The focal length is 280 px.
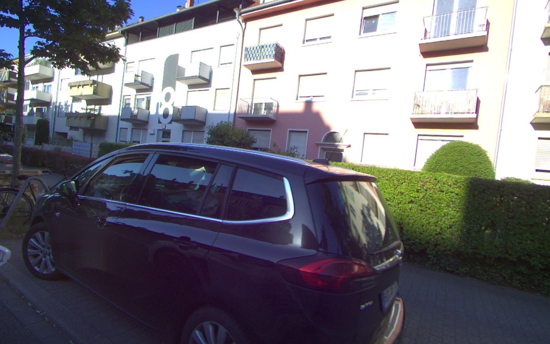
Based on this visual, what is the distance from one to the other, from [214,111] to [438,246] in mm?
16243

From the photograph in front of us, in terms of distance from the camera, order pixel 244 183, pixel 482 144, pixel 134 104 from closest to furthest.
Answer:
1. pixel 244 183
2. pixel 482 144
3. pixel 134 104

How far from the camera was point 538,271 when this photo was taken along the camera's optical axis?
4491 mm

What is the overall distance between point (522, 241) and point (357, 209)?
14.5 feet

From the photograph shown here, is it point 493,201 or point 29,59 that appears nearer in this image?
point 493,201

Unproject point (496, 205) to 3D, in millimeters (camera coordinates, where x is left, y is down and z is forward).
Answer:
(-3786, 420, 4861)

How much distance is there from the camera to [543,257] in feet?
14.6

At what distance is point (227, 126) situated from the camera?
14.9 m

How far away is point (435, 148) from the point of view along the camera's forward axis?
39.9ft

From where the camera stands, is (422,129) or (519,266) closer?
(519,266)

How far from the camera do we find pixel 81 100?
93.2 ft

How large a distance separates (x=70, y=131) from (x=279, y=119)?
25599 mm

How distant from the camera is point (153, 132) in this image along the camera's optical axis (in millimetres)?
22056

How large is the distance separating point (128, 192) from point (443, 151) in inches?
409

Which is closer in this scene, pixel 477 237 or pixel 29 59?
pixel 477 237

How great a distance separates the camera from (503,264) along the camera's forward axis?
480 cm

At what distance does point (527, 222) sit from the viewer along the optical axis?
4.37 metres

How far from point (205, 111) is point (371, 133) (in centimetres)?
1112

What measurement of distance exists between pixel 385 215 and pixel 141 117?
23.7 m

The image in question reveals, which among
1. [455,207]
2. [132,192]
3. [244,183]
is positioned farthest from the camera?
[455,207]

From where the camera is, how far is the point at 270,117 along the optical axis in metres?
15.7

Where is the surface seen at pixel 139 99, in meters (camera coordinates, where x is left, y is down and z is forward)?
(11.52, -6.52, 23.75)

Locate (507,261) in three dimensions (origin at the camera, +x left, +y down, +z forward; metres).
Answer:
(-3.91, 1.33, 4.78)
